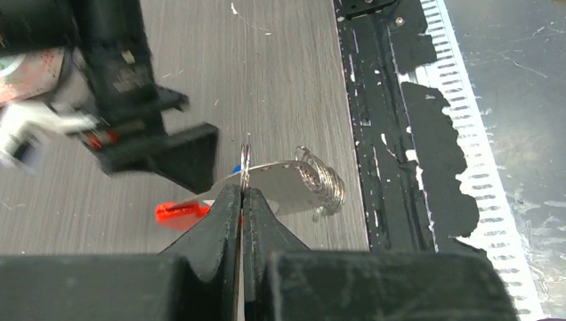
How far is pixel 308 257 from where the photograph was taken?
3.6cm

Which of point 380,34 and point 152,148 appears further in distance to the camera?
point 380,34

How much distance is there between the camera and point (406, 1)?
49.1 centimetres

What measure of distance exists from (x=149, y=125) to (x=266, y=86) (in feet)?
0.755

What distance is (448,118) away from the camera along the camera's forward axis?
41.8 cm

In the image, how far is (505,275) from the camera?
0.353 m

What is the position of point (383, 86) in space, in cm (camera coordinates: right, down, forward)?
(11.6, -8.7, 45.9)

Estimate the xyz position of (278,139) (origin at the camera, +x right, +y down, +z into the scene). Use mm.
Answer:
(-7, -26, 475)

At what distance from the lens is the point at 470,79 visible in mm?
429

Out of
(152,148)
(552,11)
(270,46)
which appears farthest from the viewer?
(270,46)

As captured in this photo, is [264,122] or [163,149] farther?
[264,122]

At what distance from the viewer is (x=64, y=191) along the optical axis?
55.4 centimetres

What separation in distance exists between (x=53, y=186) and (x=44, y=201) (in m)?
0.027

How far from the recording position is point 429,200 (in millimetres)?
394

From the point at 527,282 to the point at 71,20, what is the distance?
419mm

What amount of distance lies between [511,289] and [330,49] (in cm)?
32.4

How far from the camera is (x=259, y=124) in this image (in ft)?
1.615

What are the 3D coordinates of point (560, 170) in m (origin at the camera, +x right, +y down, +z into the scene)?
(0.249, 0.009, 0.370)

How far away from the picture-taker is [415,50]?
46.1 cm

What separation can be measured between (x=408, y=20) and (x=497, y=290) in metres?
0.498

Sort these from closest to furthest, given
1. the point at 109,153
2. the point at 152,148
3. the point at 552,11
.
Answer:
the point at 109,153, the point at 152,148, the point at 552,11

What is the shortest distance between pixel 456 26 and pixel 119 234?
488 mm

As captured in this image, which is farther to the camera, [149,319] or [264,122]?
[264,122]
